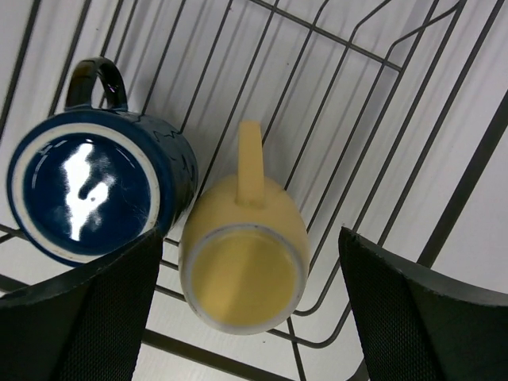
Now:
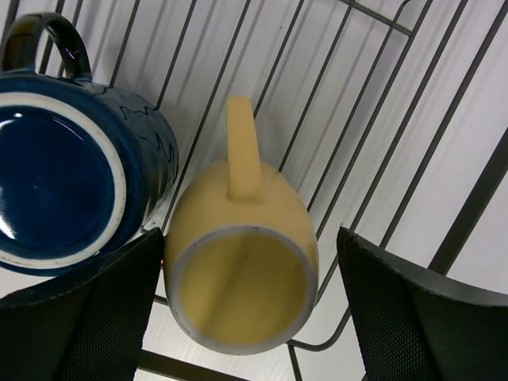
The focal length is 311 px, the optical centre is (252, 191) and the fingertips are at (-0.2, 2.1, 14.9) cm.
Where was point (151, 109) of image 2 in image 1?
[176, 133]
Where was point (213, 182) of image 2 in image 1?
[225, 191]
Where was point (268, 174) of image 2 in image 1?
[273, 189]
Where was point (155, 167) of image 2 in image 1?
[181, 183]
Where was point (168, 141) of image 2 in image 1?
[190, 161]
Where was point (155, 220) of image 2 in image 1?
[174, 230]
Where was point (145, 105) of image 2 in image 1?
[171, 130]
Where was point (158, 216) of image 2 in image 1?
[178, 226]
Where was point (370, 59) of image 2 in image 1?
[365, 91]
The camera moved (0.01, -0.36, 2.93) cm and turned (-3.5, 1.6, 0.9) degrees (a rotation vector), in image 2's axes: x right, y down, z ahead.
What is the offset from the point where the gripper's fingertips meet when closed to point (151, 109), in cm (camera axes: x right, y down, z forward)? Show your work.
Same point in image 1: (176, 133)
Lens distortion: small
With the camera's turn undone = (176, 133) rotated by (3.5, -1.6, -0.9) degrees = (165, 114)
Parallax in x = 165 - 151 = 14 px
Pixels from centre = 165 - 252 = -87 px
Depth = (focal length × move right - pixels from centre × move ahead) / parallax = (311 × 0.01 - (-87) × 2.93) / 14 = (3.11 - (-254.91)) / 14 = 258.02 / 14 = 18.4 cm
Right of the camera = (x - centre x) × depth / focal length = (151 - 252) × 18.4 / 311 = -6.0 cm
Down from the camera = (y - centre y) × depth / focal length = (109 - 191) × 18.4 / 311 = -4.9 cm
Offset = (right, down, depth) - fingertips = (-6.0, -4.9, 18.4) - (-0.2, 2.1, 14.9) = (-5.8, -7.0, 3.5) cm
Would the fingertips close on that exact spot? no
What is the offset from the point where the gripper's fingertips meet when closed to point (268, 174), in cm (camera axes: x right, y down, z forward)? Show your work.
Same point in image 1: (273, 189)
Lens distortion: small
With the camera's turn undone = (273, 189) rotated by (3.5, -1.6, -0.9) degrees = (264, 170)
Parallax in x = 264 - 268 = -4 px, too small to triangulate
Estimated depth ≈ 15.2 cm
Right of the camera = (x - centre x) × depth / focal length = (268 - 252) × 15.2 / 311 = 0.8 cm
Down from the camera = (y - centre y) × depth / focal length = (174 - 191) × 15.2 / 311 = -0.8 cm
Offset = (right, down, depth) - fingertips = (0.8, -0.8, 15.2) - (-0.2, 2.1, 14.9) = (1.0, -2.9, 0.3) cm
Would the fingertips close on that exact spot? no
